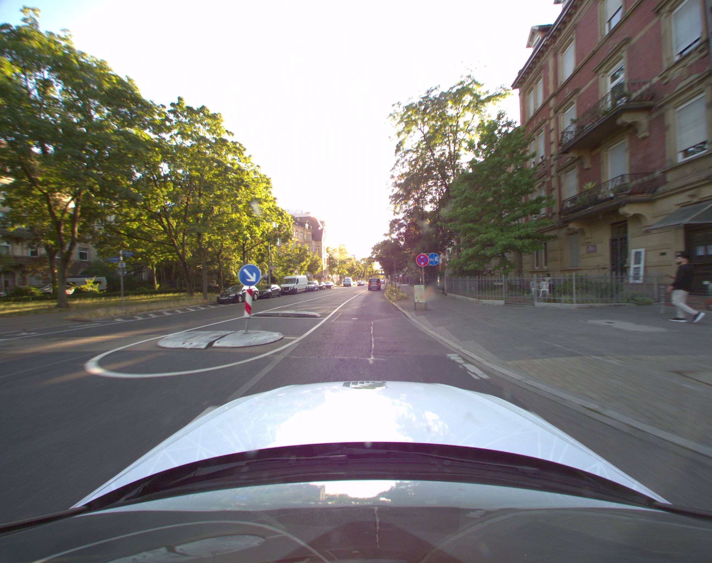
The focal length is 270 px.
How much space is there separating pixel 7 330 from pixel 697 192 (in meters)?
25.9

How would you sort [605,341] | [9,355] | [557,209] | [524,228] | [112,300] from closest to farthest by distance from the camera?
[605,341], [9,355], [524,228], [557,209], [112,300]

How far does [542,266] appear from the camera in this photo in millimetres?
18050

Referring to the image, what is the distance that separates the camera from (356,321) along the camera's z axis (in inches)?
427

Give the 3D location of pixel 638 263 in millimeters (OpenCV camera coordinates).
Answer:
(11559, -690, 11100)

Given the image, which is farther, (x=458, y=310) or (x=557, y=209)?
(x=557, y=209)

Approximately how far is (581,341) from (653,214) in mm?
8883

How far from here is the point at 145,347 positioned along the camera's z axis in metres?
6.68

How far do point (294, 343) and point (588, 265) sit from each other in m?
15.5

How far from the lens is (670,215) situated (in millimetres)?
9599

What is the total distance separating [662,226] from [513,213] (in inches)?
253

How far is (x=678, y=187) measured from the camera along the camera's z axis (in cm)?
937

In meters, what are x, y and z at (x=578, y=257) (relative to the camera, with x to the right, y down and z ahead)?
(12.22, -1.25, 14.95)

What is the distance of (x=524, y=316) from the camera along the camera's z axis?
9579 mm

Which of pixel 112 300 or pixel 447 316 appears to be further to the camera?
pixel 112 300

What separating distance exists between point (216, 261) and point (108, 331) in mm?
28409

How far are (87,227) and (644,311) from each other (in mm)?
32837

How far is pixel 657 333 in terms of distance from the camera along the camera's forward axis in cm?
633

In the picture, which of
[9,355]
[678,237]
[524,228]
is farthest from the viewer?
[524,228]

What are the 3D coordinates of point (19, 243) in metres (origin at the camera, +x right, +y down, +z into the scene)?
(-43.27, -4.60, 33.80)

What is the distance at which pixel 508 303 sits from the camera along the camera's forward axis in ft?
41.8

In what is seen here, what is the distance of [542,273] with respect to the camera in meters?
17.9

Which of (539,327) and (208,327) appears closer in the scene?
(539,327)
